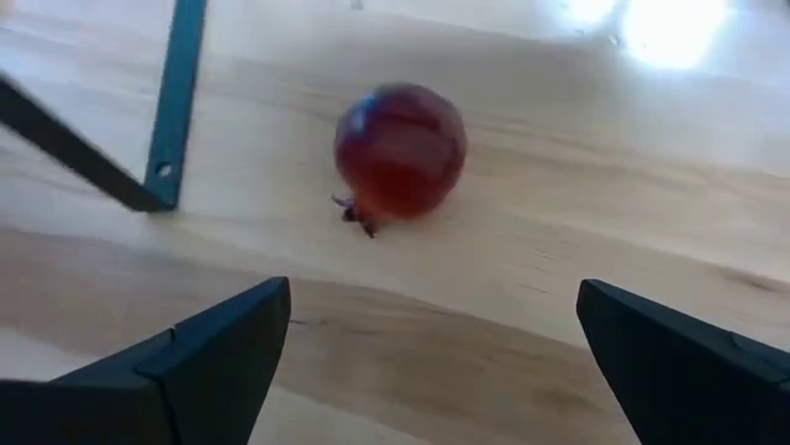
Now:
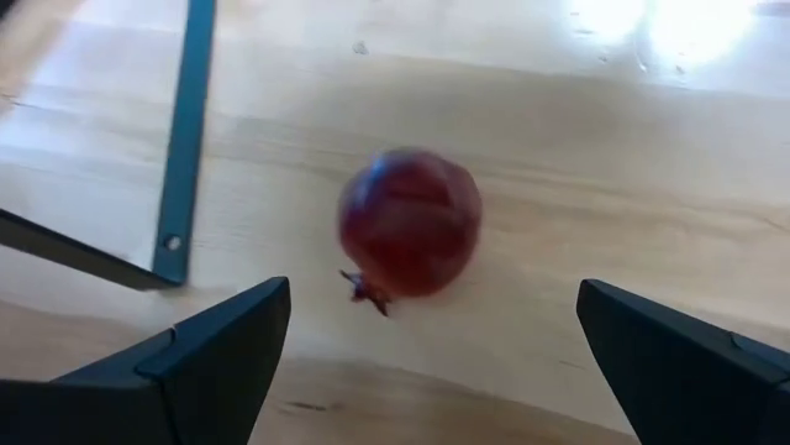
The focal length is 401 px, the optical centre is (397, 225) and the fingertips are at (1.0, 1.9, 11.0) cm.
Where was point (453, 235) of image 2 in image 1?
[442, 160]
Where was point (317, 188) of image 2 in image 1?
[312, 127]
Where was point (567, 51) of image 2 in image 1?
[547, 22]
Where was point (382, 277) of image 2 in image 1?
[374, 197]
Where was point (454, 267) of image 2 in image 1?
[441, 191]
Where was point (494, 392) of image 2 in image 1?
[467, 311]
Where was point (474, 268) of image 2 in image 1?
[454, 203]
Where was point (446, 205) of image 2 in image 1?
[437, 133]
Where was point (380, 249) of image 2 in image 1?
[374, 170]
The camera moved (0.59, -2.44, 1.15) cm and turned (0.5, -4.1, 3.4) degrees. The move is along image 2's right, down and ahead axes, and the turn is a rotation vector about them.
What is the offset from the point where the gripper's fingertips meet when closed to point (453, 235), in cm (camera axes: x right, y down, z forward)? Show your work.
In image 1: (442, 160)
Lens distortion: small
Without the rotation = (442, 160) rotated by (-0.5, 4.1, -3.4) degrees = (467, 160)
Disparity in y = 160 − 235 = -75 px
Pixels from centre = 160 − 225 = -65 px
Depth = (focal length × move down − pixels from centre × move ahead) ÷ disparity = (401 × (-2.44) − (-65) × 1.15) ÷ (-75) = (-978.44 − (-74.75)) ÷ (-75) = -903.69 ÷ (-75) = 12.0 cm
Right of the camera = (x − centre x) × depth ÷ focal length = (453 − 397) × 12.0 ÷ 401 = 1.7 cm
Down from the camera = (y − centre y) × depth ÷ focal length = (235 − 225) × 12.0 ÷ 401 = 0.3 cm
From the fingertips = (right, down, depth) − fingertips = (1.7, 0.3, 12.0) − (1.0, 1.9, 11.0) = (0.7, -1.6, 1.0) cm
Is that point where the fingertips would close? no
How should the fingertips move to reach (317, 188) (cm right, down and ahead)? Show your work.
In image 1: (312, 127)
Lens distortion: small
Without the rotation = (312, 127) rotated by (-0.5, 4.1, -3.4) degrees = (336, 136)
Disparity in y = 136 − 188 = -52 px
Pixels from centre = 136 − 225 = -89 px
Depth = (focal length × move down − pixels from centre × move ahead) ÷ disparity = (401 × (-2.44) − (-89) × 1.15) ÷ (-52) = (-978.44 − (-102.35)) ÷ (-52) = -876.09 ÷ (-52) = 16.8 cm
Right of the camera = (x − centre x) × depth ÷ focal length = (317 − 397) × 16.8 ÷ 401 = -3.4 cm
Down from the camera = (y − centre y) × depth ÷ focal length = (188 − 225) × 16.8 ÷ 401 = -1.6 cm
From the fingertips = (right, down, depth) − fingertips = (-3.4, -1.6, 16.8) − (1.0, 1.9, 11.0) = (-4.4, -3.5, 5.8) cm
Is that point where the fingertips would close? no
